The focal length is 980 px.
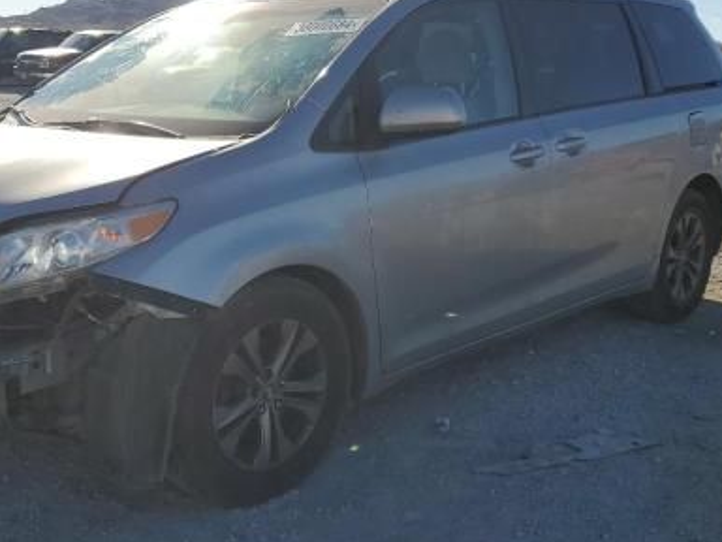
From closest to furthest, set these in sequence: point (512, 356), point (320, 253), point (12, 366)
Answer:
point (12, 366) < point (320, 253) < point (512, 356)

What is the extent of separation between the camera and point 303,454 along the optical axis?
11.7ft

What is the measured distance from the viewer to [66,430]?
10.0 feet

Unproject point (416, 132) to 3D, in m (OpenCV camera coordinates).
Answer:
(0.21, -0.52, 3.73)

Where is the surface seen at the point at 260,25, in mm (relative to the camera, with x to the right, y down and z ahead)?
(-428, -1043, 4141)

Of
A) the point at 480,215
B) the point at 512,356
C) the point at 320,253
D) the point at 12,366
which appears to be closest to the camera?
the point at 12,366

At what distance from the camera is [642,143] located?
5.16 m

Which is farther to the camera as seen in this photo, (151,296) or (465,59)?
(465,59)

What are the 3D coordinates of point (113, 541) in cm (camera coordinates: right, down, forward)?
(-82, 90, 322)

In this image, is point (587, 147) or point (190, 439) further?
point (587, 147)

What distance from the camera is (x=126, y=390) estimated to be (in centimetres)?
299

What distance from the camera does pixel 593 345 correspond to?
5410 mm

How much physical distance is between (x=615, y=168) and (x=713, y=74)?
1540 mm

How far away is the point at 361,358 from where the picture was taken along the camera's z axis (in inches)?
147

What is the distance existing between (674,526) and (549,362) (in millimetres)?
1637

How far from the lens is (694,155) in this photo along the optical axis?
5.67 meters

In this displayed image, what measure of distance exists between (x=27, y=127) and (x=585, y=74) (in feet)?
8.86

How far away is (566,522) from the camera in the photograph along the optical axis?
3.50 m

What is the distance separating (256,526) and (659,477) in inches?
63.1

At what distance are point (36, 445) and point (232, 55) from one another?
1.75 meters

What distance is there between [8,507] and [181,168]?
1.36m

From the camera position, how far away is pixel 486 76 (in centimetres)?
433

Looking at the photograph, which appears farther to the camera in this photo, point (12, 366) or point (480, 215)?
point (480, 215)
